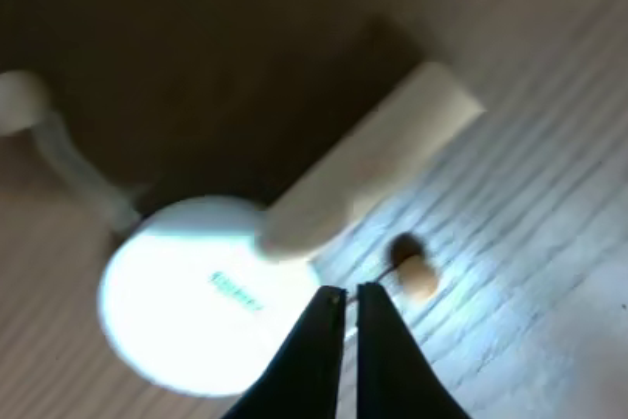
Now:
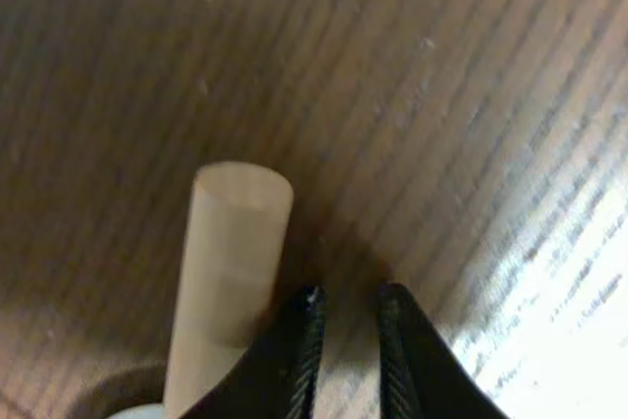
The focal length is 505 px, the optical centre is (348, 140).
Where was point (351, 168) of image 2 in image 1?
[428, 38]
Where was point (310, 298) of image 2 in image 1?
on the gripper
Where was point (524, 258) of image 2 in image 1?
[541, 133]
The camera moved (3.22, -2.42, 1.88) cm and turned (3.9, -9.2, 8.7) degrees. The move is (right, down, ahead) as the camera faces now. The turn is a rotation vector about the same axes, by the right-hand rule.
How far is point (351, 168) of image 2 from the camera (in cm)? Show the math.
Same point in image 1: (428, 38)
Lens distortion: small
With the camera's turn undone = (428, 38) rotated by (-3.9, 9.2, -8.7) degrees = (498, 53)
Shift in x = 498 - 351 = 147 px
Pixels from centre = 498 - 348 = 150 px
Depth = (focal length * move right - pixels from centre * move ahead) / shift = (505 * 3.22 - 150 * 1.88) / 147 = (1626.1 - 282) / 147 = 1344.1 / 147 = 9.1 cm
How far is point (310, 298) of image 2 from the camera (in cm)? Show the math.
Same point in image 1: it moves with the camera, so can't triangulate
Depth by eye ≈ 9.2 cm
